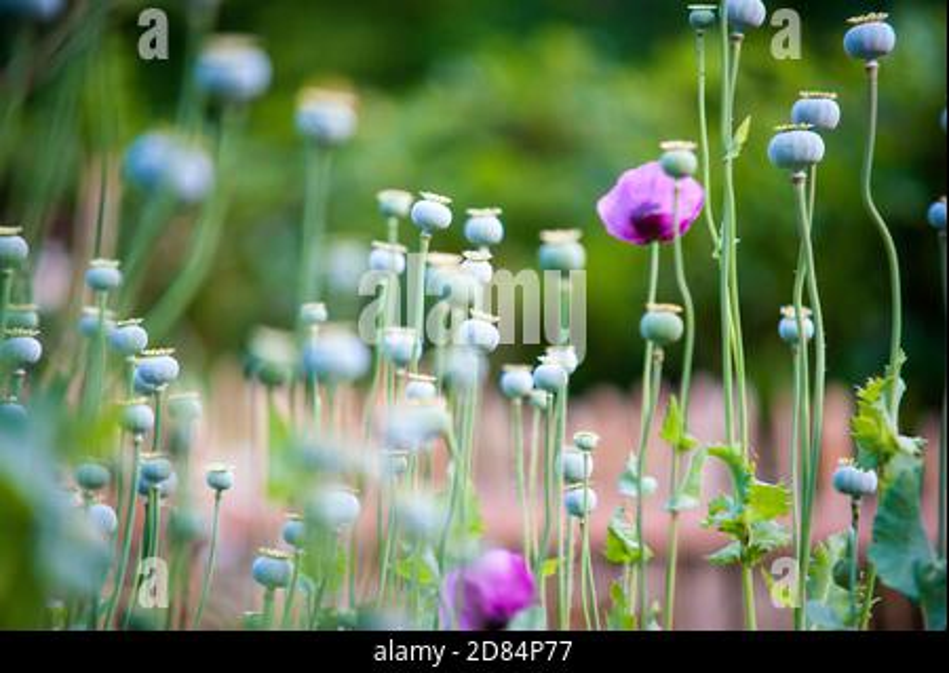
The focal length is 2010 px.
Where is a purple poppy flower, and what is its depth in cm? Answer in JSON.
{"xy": [648, 205], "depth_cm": 146.0}
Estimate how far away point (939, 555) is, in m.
1.35
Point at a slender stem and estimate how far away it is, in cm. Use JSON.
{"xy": [817, 376], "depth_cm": 141.1}
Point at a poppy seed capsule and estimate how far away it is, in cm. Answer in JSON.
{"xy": [233, 68], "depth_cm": 116.3}
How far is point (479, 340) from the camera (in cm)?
138.0
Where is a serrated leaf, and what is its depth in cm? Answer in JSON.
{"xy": [901, 528], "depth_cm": 134.4}
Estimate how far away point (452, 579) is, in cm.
134.2
